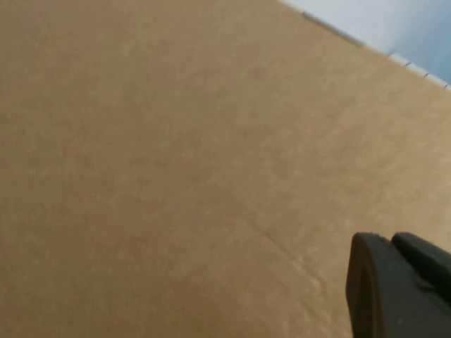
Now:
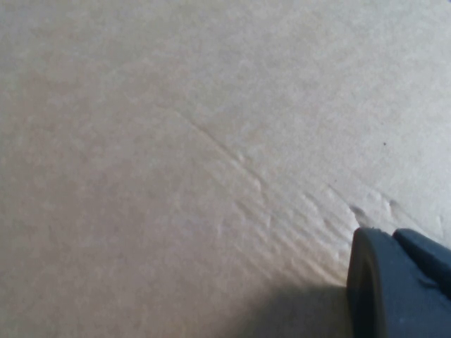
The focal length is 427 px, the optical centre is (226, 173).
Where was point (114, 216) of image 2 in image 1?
[196, 315]
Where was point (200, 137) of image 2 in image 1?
[264, 242]
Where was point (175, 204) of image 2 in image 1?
[246, 303]
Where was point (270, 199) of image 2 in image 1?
[329, 297]
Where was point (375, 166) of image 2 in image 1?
hidden
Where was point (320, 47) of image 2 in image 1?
[363, 156]
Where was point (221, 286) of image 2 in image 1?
out of view
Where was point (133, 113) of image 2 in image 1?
[207, 224]
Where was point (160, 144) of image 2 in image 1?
[231, 250]
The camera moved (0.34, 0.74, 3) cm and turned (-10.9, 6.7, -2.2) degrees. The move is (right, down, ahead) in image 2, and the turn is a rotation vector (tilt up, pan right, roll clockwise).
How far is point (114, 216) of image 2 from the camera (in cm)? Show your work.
In image 1: (196, 315)
Lens distortion: small
Without the rotation = (196, 315) rotated by (10.9, -6.7, 2.2) degrees = (144, 228)
Shift in x = 144 - 114 = 30 px
Pixels from centre = 144 - 226 = -82 px
Depth = (focal length · move right - pixels from centre · move ahead) / shift = (427 · 0.34 - (-82) · 3) / 30 = (145.18 - (-246)) / 30 = 391.18 / 30 = 13.0 cm
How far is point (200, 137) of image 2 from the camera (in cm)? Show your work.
In image 1: (264, 242)
Lens distortion: small
Without the rotation = (264, 242) rotated by (10.9, -6.7, 2.2) degrees = (213, 160)
Shift in y = 160 - 137 = 23 px
Pixels from centre = 160 - 173 = -13 px
Depth = (focal length · move down - pixels from centre · move ahead) / shift = (427 · 0.74 - (-13) · 3) / 23 = (315.98 - (-39)) / 23 = 354.98 / 23 = 15.4 cm
